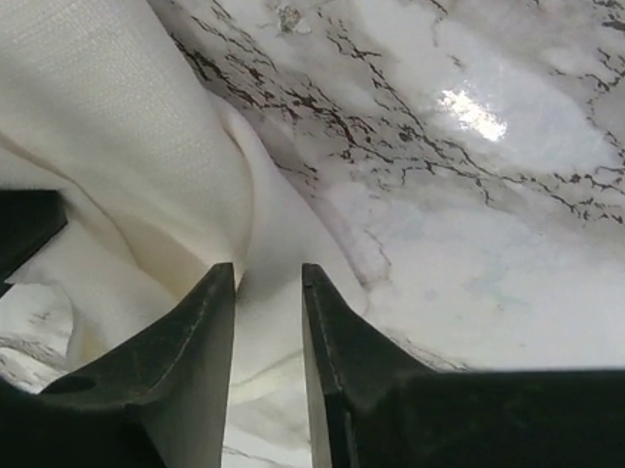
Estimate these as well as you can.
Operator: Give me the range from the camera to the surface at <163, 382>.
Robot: roughly 7.5 cm
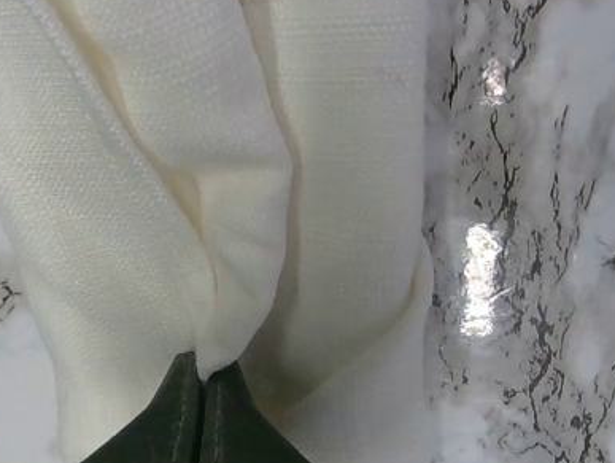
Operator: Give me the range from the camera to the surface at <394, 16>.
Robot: roughly 11.6 cm
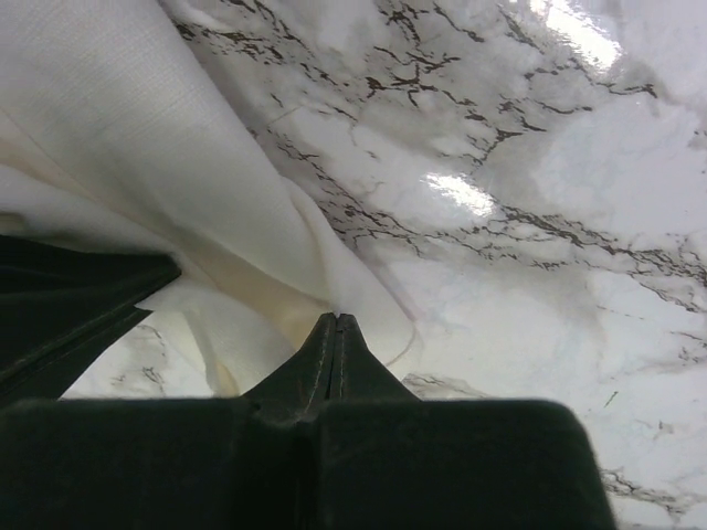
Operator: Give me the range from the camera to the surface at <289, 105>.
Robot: roughly 13.0 cm
